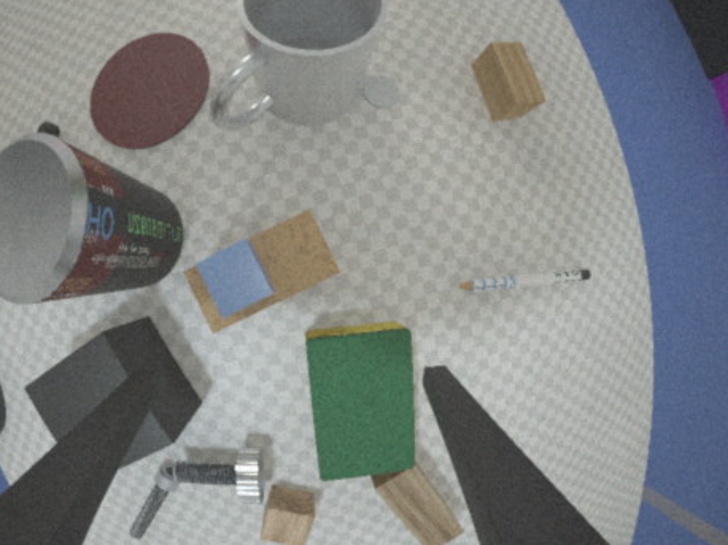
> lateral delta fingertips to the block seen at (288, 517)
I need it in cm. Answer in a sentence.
The lateral move that lines the hand up with the block seen at (288, 517) is 1.1 cm left.
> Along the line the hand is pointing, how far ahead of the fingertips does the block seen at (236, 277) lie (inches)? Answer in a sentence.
For the fingertips to be even with the block seen at (236, 277), the arm must advance 2.1 in.
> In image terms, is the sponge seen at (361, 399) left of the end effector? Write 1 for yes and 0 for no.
0
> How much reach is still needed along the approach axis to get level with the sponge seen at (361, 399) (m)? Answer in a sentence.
The forward distance from the fingertips along the gripper's axis to the sponge seen at (361, 399) is 0.066 m.
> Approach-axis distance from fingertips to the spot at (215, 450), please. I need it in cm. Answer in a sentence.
Depth-wise, along the approach, the spot at (215, 450) lies in front of the fingers by 7.7 cm.
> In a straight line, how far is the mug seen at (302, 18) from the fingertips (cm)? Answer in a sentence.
Measured at the fingertips, my distance to the mug seen at (302, 18) is 21.4 cm.
